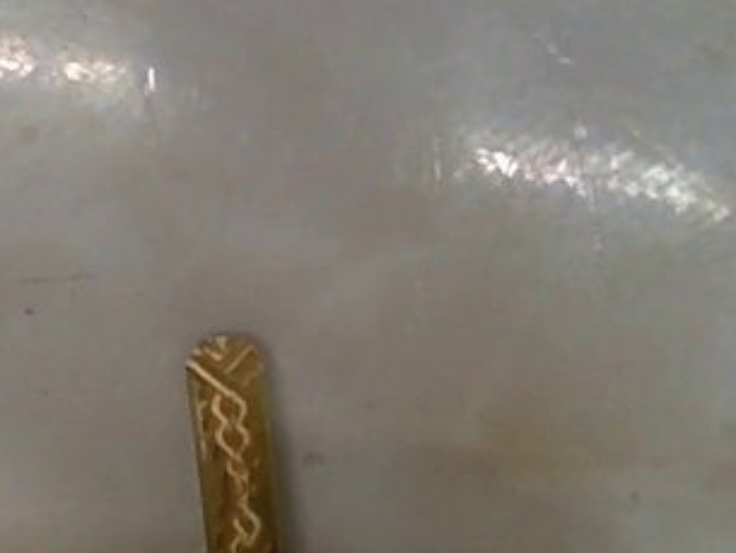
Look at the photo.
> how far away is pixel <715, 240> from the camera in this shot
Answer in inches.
~3.5 inches
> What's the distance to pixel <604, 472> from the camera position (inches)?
~3.6 inches
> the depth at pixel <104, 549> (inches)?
~3.5 inches
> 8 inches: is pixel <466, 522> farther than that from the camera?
no
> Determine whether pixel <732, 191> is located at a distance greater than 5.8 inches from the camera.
no
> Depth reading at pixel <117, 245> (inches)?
~3.3 inches
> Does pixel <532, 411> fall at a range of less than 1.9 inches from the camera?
no
